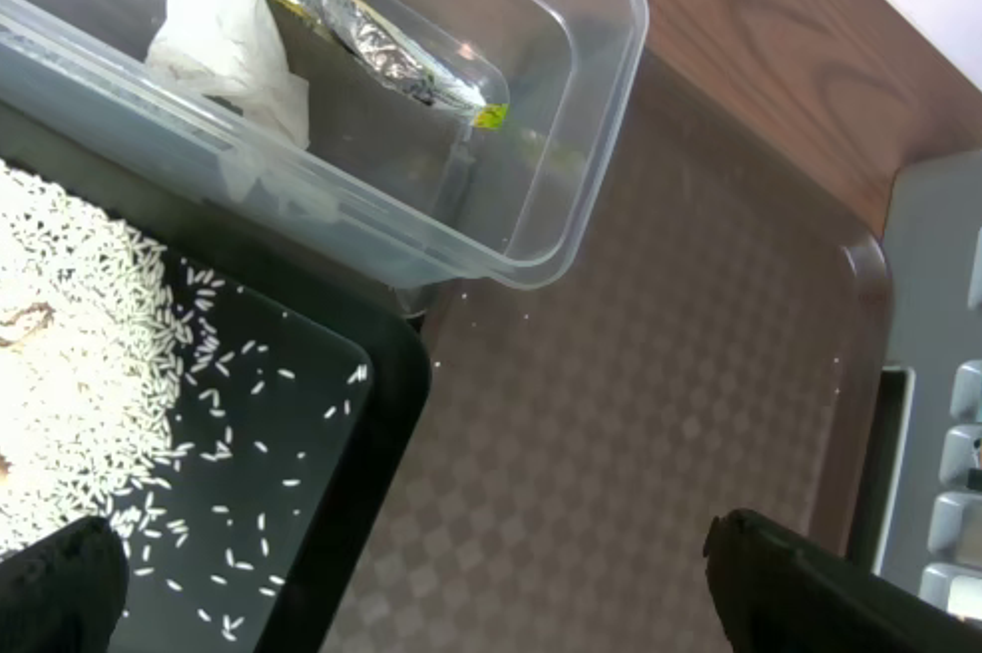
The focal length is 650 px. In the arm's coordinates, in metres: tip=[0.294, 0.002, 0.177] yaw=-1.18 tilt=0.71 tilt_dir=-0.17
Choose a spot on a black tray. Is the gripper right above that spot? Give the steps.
Black tray: at (323, 331)
Going straight down, the gripper lands at: (221, 454)
Error right in the picture: about 0.041 m
Error up in the picture: about 0.052 m
Picture right, in the arm's axes = (cos(yaw), sin(yaw)) = (cos(-1.18), sin(-1.18)) = (0.381, -0.925)
Picture up, in the arm's axes = (-sin(yaw), cos(yaw)) = (0.925, 0.381)
Move = error right * picture right + error up * picture up = 0.041 * (0.381, -0.925) + 0.052 * (0.925, 0.381) = (0.064, -0.018) m
New position = tip + move = (0.294, 0.002) + (0.064, -0.018) = (0.358, -0.016) m
Distance to move = sqrt(0.064^2 + (-0.018)^2) = 0.066 m
Lined up (within 0.02 m)? 0.066 >= 0.02, so no
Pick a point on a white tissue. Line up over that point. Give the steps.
White tissue: at (218, 56)
Going straight down, the gripper lands at: (221, 454)
Error right in the picture: about -0.011 m
Error up in the picture: about 0.154 m
Picture right, in the arm's axes = (cos(yaw), sin(yaw)) = (cos(-1.18), sin(-1.18)) = (0.381, -0.925)
Picture up, in the arm's axes = (-sin(yaw), cos(yaw)) = (0.925, 0.381)
Move = error right * picture right + error up * picture up = -0.011 * (0.381, -0.925) + 0.154 * (0.925, 0.381) = (0.138, 0.069) m
New position = tip + move = (0.294, 0.002) + (0.138, 0.069) = (0.432, 0.071) m
Distance to move = sqrt(0.138^2 + 0.069^2) = 0.154 m
Already lined up (within 0.02 m)? 0.154 >= 0.02, so no
